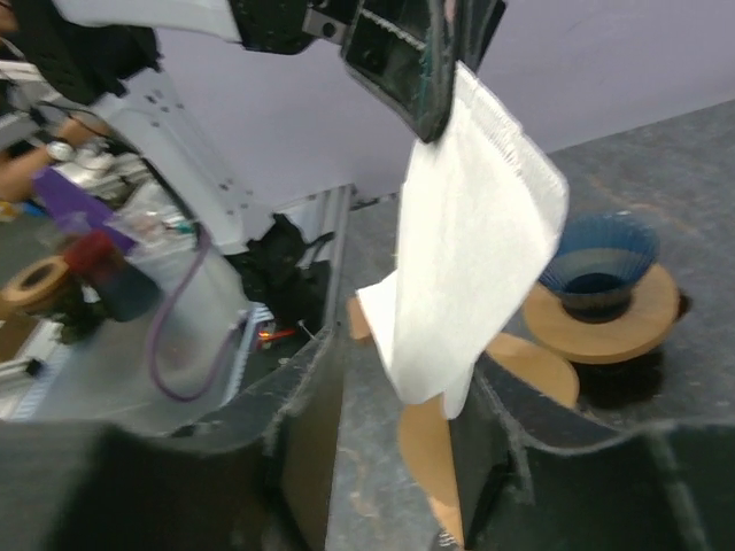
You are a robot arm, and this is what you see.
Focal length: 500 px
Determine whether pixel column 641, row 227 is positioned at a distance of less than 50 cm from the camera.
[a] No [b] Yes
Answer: b
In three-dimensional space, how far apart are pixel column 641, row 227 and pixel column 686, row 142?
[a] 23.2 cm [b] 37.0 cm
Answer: b
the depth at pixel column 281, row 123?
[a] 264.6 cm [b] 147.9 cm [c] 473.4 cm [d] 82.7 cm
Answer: d
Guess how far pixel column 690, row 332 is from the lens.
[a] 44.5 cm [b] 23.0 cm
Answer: a
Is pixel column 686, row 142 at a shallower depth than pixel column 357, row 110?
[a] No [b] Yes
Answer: b
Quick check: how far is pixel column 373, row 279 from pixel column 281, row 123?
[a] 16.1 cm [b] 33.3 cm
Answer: b
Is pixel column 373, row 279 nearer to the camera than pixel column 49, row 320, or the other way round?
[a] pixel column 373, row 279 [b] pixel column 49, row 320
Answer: a
